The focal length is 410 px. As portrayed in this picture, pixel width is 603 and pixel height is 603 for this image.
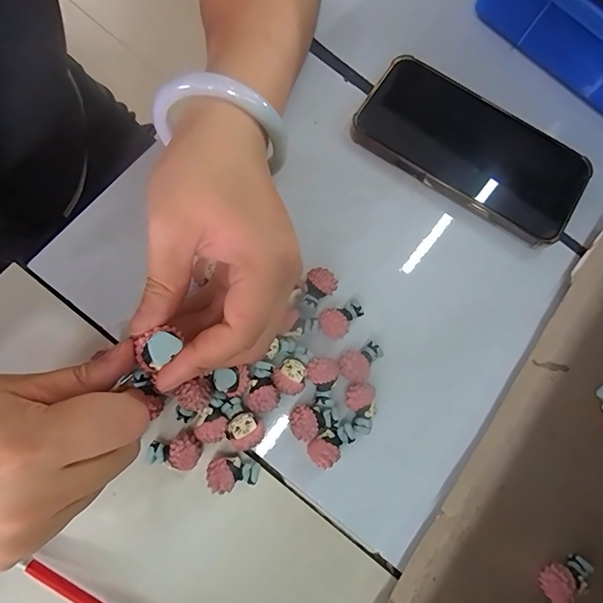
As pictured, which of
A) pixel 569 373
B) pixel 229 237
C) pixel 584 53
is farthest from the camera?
pixel 584 53

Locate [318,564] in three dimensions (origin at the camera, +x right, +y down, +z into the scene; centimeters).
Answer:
(1.0, 15.3, 23.6)

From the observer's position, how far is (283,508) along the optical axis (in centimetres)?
24.0

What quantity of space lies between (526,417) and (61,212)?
0.398m

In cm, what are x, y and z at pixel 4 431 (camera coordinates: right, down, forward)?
(-9.9, 4.3, 13.5)

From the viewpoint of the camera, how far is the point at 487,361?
0.265 meters

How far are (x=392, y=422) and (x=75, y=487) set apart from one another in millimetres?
171

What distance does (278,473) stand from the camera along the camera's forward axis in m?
0.244

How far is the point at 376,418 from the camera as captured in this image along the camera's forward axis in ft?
0.819

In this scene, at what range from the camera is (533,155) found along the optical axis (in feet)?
1.187

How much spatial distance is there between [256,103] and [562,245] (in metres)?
0.242

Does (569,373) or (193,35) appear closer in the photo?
(569,373)

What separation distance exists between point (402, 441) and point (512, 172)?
11.13 inches

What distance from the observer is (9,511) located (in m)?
0.135

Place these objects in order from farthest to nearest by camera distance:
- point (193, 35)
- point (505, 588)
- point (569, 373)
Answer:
point (193, 35), point (569, 373), point (505, 588)

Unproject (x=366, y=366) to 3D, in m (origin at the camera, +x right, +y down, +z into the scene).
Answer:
(0.039, 0.039, 0.243)

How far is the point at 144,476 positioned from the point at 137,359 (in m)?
0.103

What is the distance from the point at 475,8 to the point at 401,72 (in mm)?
87

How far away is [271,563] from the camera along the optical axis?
0.771 feet

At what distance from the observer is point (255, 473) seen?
0.233 m

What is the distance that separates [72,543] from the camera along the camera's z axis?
225mm

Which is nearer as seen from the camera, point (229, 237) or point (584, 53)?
point (229, 237)

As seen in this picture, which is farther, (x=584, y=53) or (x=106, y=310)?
(x=584, y=53)
